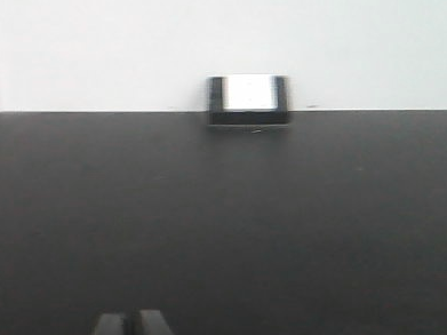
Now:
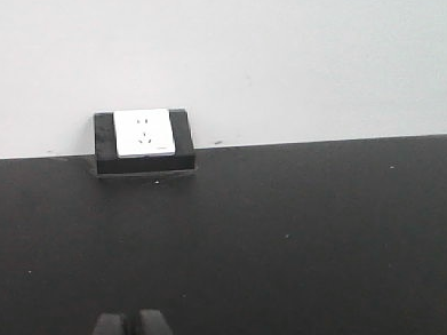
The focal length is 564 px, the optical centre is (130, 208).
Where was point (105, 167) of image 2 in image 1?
[216, 119]
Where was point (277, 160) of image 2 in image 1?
[364, 121]
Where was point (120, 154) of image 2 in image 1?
[229, 109]
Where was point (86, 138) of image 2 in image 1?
[202, 96]
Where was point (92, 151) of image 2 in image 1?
[206, 107]
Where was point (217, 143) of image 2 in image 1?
[313, 106]
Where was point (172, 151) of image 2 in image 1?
[271, 108]
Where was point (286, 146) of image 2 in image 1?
[375, 112]
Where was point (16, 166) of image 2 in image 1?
[143, 116]
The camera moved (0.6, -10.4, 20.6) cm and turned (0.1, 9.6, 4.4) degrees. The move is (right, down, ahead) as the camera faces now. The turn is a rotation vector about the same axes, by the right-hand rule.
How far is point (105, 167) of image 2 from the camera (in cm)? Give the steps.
Same point in image 1: (216, 119)
Lens distortion: small
Corrected for the turn = (216, 119) rotated by (-0.1, -9.6, -4.4) degrees = (114, 118)
Parallax in y = 118 - 167 = -49 px
Pixels from centre = 118 - 208 = -90 px
Depth = (focal length · move down - pixels from centre · move ahead) / parallax = (564 · (-10.4) - (-90) · 20.6) / (-49) = (-5865.6 - (-1854)) / (-49) = -4011.6 / (-49) = 81.9 cm
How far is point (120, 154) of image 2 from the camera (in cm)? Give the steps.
Same point in image 1: (229, 109)
Lens distortion: small
Corrected for the turn = (229, 109) rotated by (-0.1, -9.6, -4.4) degrees = (126, 108)
Parallax in y = 108 - 154 = -46 px
Pixels from centre = 108 - 208 = -100 px
Depth = (focal length · move down - pixels from centre · move ahead) / parallax = (564 · (-10.4) - (-100) · 20.6) / (-46) = (-5865.6 - (-2060)) / (-46) = -3805.6 / (-46) = 82.7 cm
